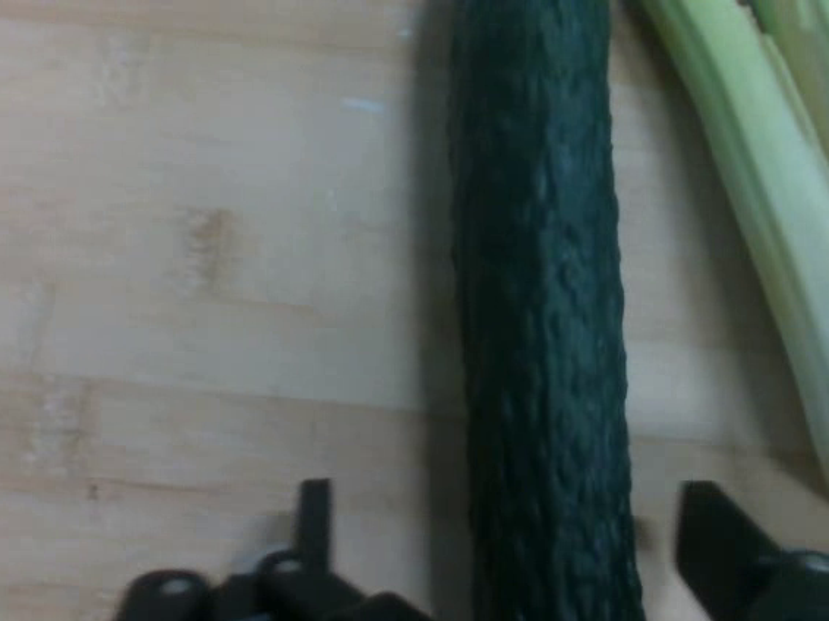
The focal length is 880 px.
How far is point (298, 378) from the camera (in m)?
0.218
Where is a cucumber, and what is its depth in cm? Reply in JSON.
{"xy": [533, 204], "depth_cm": 19.3}
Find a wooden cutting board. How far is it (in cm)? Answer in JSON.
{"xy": [173, 281], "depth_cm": 22.3}
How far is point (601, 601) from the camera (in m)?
0.174
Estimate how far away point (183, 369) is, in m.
0.217
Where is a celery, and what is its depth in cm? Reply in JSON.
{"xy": [762, 128], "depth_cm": 21.6}
